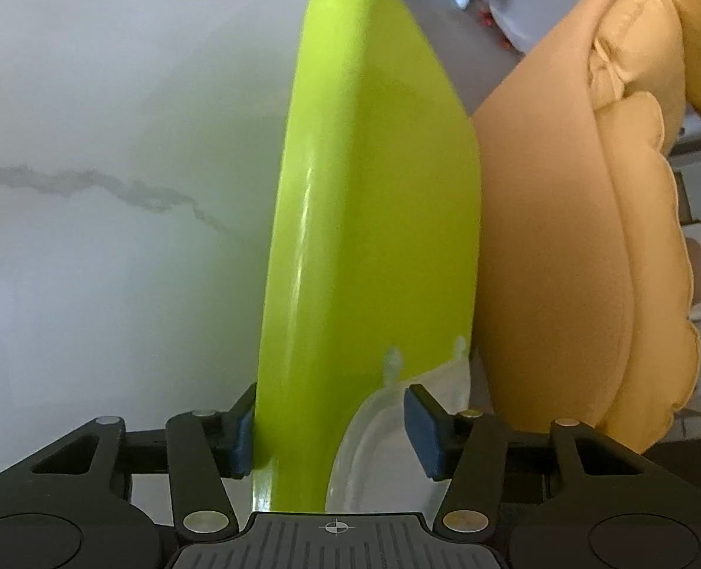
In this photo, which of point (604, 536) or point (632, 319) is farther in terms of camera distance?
point (632, 319)

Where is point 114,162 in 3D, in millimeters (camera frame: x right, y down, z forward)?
(-72, -37, 116)

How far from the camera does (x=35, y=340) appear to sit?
9.2 centimetres

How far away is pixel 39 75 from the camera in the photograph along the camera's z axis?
0.098 m

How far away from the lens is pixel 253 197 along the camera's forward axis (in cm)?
16.2

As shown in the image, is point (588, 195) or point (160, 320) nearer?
point (160, 320)

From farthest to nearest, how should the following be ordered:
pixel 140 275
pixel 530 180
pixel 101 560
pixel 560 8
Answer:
1. pixel 560 8
2. pixel 530 180
3. pixel 140 275
4. pixel 101 560

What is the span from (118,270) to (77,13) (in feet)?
0.308

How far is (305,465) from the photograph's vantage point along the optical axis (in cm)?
11.1

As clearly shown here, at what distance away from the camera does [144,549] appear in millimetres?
51

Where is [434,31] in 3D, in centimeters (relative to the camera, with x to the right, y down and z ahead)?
(33.0, -97.8, 148.1)

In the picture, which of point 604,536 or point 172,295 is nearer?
point 604,536

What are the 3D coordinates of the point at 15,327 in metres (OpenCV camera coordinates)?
(-0.086, 0.011, 0.089)

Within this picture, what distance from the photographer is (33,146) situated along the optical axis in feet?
0.319

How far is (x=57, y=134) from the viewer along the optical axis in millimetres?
103

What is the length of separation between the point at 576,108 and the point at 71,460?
590mm

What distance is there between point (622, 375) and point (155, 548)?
0.496m

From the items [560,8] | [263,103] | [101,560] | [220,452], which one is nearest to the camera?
[101,560]

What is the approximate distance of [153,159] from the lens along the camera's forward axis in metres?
0.128

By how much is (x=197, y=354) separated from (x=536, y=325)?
47.1 cm

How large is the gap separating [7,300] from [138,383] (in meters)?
0.045

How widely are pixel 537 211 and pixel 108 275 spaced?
515 mm

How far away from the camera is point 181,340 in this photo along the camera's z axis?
0.421 feet
